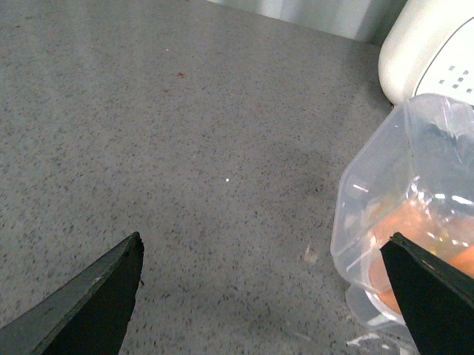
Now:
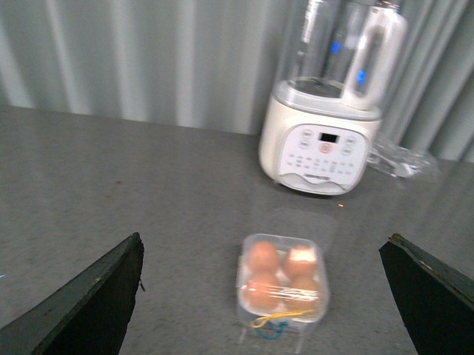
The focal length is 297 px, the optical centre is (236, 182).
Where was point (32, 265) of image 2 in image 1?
[56, 167]
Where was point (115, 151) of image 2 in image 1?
[179, 35]
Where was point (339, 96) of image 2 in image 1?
out of view
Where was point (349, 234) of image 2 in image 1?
out of view
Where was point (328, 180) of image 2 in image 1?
out of view
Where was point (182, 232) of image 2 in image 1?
[264, 158]
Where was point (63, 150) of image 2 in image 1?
[113, 23]
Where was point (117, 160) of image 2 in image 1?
[180, 46]
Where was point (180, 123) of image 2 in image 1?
[263, 12]
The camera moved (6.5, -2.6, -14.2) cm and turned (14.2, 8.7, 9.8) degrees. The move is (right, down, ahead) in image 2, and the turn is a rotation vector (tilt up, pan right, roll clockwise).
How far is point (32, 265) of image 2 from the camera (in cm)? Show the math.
Match in image 1: (56, 167)
Lens distortion: small
Corrected for the turn = (56, 167) rotated by (-14.2, -8.7, -9.8) degrees = (-13, 284)
Disparity in x = -13 - 32 = -45 px
Pixels from centre = -13 - 236 = -249 px
Depth = (focal length × move right - pixels from centre × move ahead) / disparity = (297 × 6.5 - (-249) × (-14.2)) / (-45) = (1930.5 - 3535.8) / (-45) = -1605.3 / (-45) = 35.7 cm
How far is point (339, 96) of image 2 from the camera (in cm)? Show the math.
Match in image 1: out of view, so can't triangulate
Depth ≈ 52.3 cm
